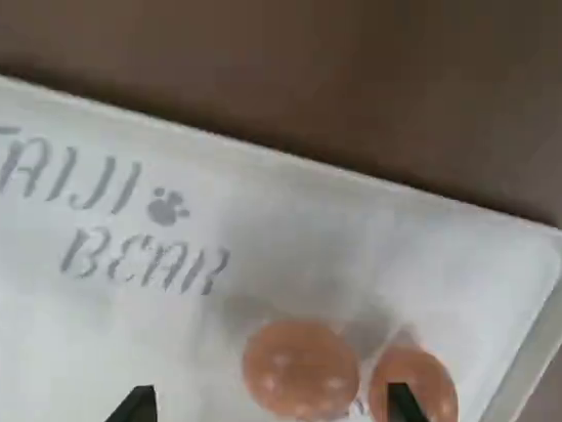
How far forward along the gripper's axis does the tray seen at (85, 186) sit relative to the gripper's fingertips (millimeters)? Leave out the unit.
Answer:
6
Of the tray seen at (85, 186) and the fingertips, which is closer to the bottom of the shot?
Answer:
the fingertips
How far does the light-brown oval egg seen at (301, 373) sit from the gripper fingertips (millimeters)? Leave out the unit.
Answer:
13
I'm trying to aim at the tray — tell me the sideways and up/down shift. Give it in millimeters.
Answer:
74 to the left, then 78 up
